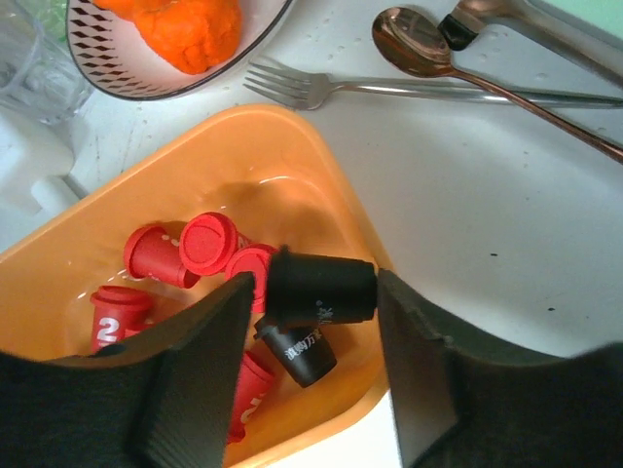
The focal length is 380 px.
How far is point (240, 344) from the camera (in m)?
0.133
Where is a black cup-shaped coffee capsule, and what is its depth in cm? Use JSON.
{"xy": [312, 290], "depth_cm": 14.0}
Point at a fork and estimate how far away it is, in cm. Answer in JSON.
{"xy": [299, 90], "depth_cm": 26.1}
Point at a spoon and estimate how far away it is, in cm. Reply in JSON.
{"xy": [407, 39], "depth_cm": 22.9}
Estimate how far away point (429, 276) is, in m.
0.213
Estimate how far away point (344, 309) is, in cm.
14.3
